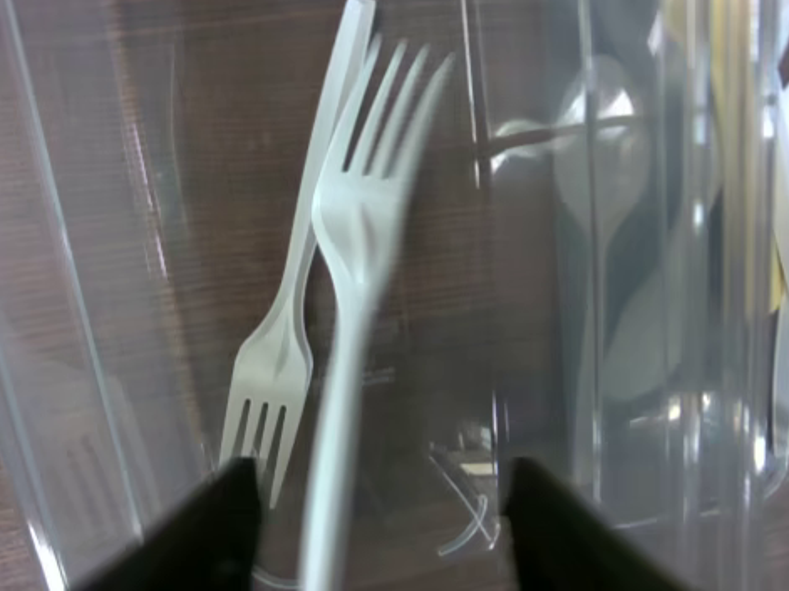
Estimate how much forward motion is left before the fingertips draw even with the white fork located at (364,190).
A) 12cm B) 18cm
=> A) 12cm
For alignment with the white fork located at (364,190), how much vertical motion in the tool frame does the gripper need? Roughly is fine.
=> Up: 2cm
